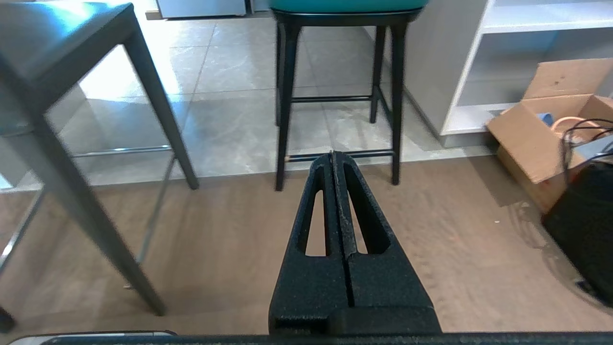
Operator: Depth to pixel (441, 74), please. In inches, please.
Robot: 42.0 inches
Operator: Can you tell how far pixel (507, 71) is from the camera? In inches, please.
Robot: 52.6 inches
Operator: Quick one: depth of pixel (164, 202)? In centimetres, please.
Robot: 102.0 centimetres
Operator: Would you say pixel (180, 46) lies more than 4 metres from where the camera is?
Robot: Nope
